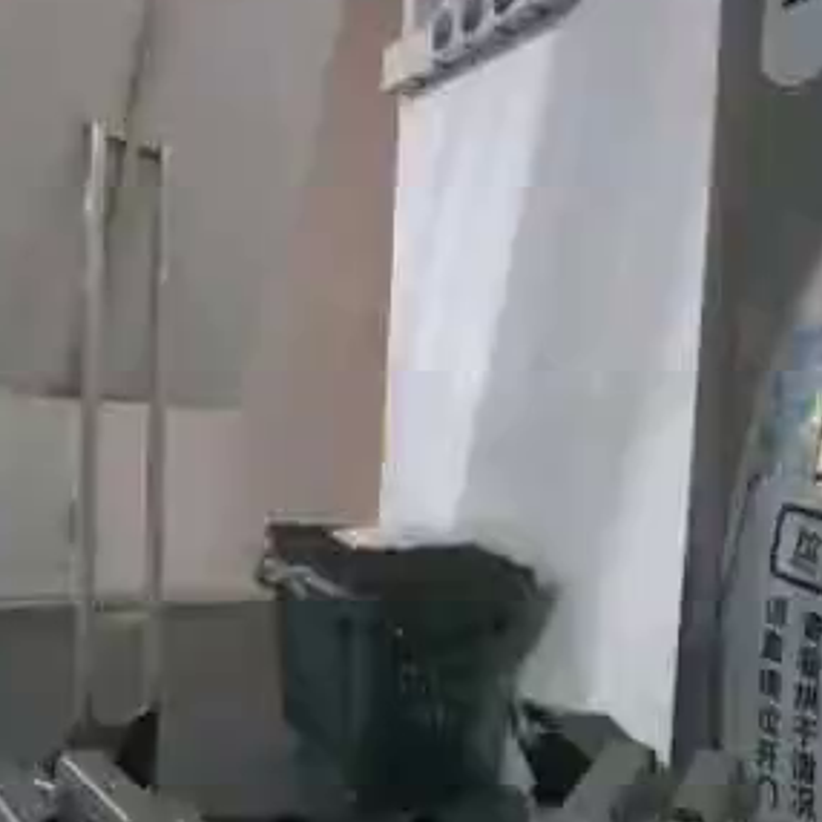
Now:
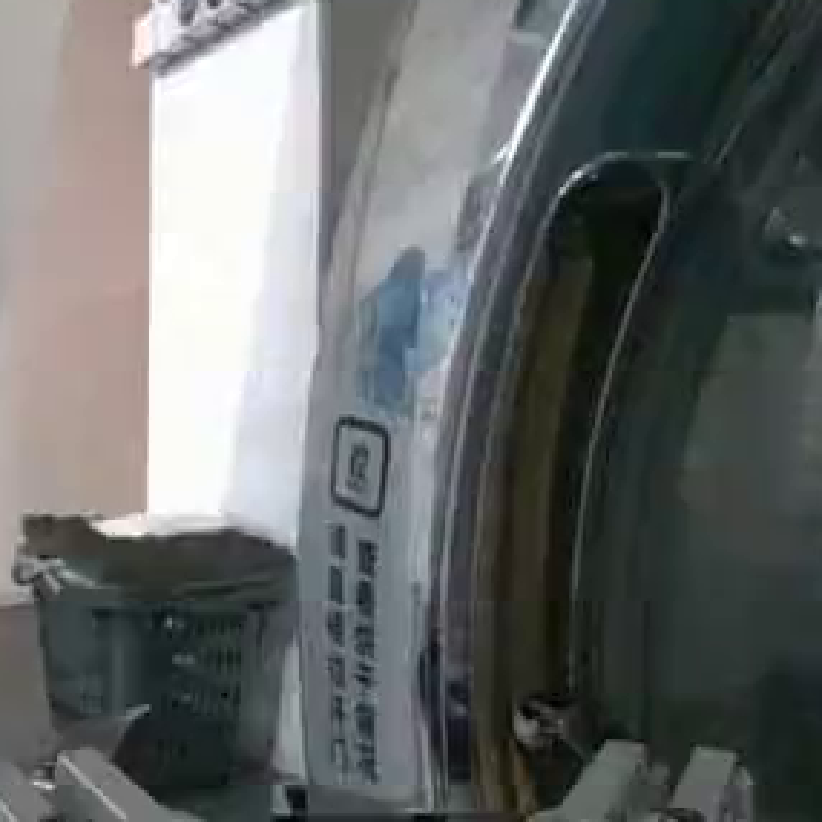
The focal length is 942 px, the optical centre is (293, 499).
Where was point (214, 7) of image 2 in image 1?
[468, 31]
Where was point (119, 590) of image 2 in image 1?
[360, 601]
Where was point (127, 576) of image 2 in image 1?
[369, 587]
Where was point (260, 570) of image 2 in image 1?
[494, 588]
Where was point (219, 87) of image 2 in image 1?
[468, 110]
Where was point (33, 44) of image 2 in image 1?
[302, 81]
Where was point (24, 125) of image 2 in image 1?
[291, 157]
